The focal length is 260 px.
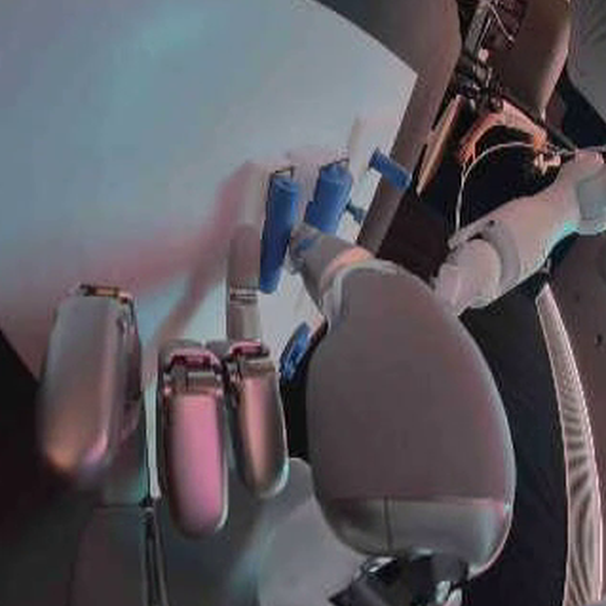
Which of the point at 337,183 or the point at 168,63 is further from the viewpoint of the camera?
the point at 337,183

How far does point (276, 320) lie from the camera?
248 mm

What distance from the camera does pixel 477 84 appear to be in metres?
0.529

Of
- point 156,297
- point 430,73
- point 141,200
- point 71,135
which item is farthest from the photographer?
point 430,73

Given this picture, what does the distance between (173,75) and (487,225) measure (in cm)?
46.3

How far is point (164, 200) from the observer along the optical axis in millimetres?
84

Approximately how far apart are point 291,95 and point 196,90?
5.5 cm

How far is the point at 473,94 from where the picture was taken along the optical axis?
22.24 inches

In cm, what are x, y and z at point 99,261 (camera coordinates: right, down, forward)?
(-6.9, -1.2, 7.0)

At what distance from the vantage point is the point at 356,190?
0.814 ft

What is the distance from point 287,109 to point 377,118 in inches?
5.38

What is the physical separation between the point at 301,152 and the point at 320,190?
0.92 inches

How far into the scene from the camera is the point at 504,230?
1.099 ft

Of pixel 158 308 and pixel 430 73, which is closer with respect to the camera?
pixel 158 308

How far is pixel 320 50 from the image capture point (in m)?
0.110

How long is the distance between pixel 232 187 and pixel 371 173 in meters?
0.203

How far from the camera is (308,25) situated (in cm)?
9.5

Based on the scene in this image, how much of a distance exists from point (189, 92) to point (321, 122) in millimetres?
95

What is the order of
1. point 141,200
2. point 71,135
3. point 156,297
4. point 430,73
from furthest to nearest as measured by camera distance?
point 430,73, point 156,297, point 141,200, point 71,135

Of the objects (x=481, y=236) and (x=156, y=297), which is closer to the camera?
(x=156, y=297)

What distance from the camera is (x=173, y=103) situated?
0.222ft

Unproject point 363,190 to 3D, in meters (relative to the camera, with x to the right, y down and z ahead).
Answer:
(0.068, -0.100, 0.274)

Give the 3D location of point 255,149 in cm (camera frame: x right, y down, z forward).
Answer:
(-2.1, -5.8, 11.1)
